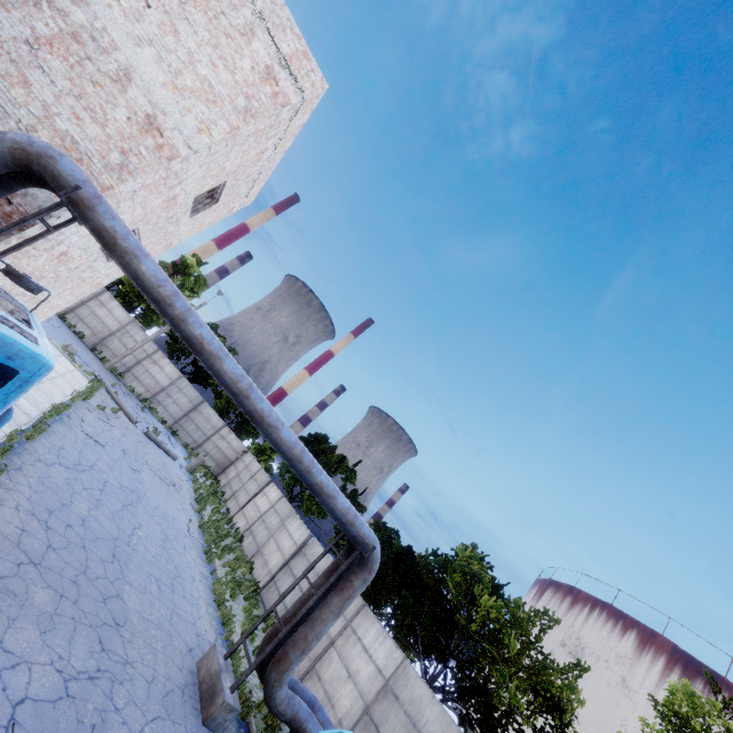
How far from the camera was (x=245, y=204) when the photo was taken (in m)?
19.3

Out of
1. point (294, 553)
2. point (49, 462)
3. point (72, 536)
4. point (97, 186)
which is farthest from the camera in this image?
point (294, 553)

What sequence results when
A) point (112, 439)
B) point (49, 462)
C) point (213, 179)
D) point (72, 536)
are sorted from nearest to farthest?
point (72, 536) → point (49, 462) → point (213, 179) → point (112, 439)

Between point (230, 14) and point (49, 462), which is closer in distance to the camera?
point (230, 14)

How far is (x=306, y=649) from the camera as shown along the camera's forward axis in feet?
30.2

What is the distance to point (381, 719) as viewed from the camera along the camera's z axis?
11.2 meters

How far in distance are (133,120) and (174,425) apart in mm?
28096

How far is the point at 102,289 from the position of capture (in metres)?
28.6

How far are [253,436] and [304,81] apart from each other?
111 ft

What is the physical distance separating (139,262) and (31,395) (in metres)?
10.1

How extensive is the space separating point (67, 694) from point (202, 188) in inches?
513

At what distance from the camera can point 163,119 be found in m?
8.81

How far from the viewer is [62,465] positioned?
11.1 meters

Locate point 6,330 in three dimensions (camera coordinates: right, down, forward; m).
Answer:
(-4.48, -0.45, 4.56)

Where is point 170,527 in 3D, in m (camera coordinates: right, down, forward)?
(-8.01, 6.56, 14.94)

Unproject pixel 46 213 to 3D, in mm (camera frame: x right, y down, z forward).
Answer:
(-5578, -2664, 6387)

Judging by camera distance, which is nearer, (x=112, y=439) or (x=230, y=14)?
(x=230, y=14)

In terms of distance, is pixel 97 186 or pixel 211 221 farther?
pixel 211 221

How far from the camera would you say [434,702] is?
1079 cm

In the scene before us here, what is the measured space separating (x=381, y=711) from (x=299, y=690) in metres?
3.11

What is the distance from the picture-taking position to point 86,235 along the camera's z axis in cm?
1005

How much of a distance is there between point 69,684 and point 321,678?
10.1 meters

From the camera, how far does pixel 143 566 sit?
35.5 feet
